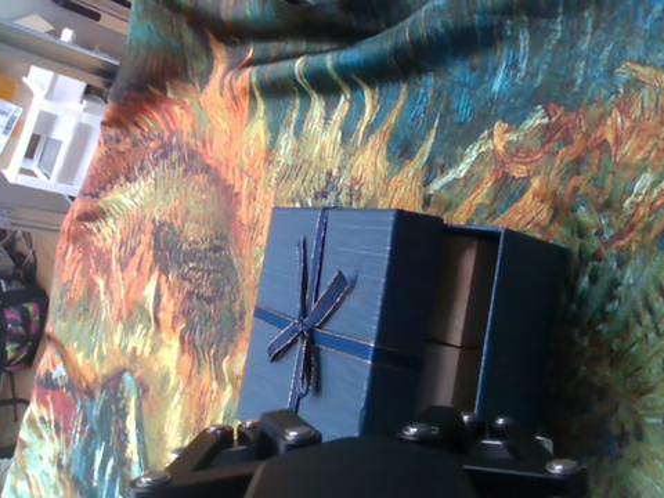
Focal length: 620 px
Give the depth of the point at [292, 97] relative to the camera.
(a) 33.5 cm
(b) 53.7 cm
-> b
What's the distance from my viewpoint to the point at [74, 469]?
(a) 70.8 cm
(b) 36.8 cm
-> a
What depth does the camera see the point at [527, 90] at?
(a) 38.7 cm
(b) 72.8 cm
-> a
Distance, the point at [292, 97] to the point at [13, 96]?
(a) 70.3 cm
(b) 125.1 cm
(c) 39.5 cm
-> b
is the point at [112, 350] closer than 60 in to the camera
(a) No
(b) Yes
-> b
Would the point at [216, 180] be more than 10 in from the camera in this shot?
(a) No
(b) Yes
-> b
